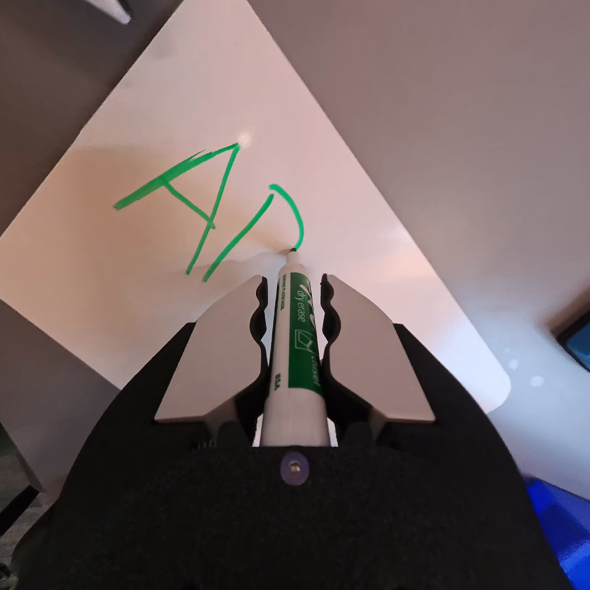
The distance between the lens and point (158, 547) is 4 centimeters.
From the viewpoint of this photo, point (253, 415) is 7 centimeters away.
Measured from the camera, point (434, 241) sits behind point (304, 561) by 12 centimeters.
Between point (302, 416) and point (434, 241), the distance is 14 centimeters.
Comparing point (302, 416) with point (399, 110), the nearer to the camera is point (302, 416).
